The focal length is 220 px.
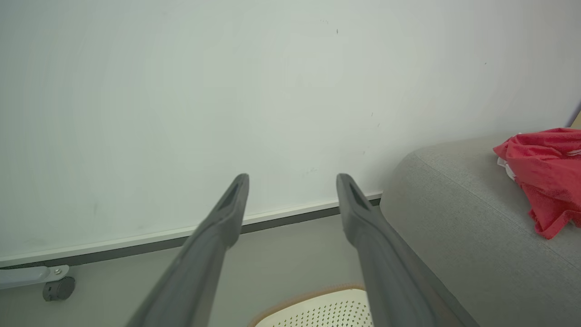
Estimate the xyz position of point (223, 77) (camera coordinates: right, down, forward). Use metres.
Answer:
(-0.147, -0.206, 0.469)

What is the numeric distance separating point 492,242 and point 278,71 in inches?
21.98

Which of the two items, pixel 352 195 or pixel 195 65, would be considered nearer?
pixel 352 195

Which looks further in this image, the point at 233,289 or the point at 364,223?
the point at 233,289

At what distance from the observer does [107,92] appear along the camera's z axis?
416 millimetres

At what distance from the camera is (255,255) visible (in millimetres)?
656

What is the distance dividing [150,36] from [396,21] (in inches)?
21.36

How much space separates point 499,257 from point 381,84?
0.471 m

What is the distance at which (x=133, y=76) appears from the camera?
41.7cm

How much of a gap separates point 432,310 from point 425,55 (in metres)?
0.718

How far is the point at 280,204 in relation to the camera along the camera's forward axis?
0.707 m

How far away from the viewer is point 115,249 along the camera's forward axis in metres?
0.599

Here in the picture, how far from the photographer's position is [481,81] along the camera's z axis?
0.694 meters

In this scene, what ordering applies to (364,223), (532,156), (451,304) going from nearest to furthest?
1. (364,223)
2. (532,156)
3. (451,304)

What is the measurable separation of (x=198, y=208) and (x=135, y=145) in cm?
23.2

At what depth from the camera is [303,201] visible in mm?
732

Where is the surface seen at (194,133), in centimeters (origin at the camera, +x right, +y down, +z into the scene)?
(-22.8, -9.3, 51.1)

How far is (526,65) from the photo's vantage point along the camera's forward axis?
716 millimetres

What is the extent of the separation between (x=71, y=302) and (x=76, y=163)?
351 mm

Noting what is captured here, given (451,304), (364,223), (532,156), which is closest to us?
(364,223)

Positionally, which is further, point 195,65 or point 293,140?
point 293,140

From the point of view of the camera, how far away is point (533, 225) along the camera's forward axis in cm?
36.3

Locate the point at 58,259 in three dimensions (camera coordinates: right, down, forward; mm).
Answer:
(-633, 236, 552)
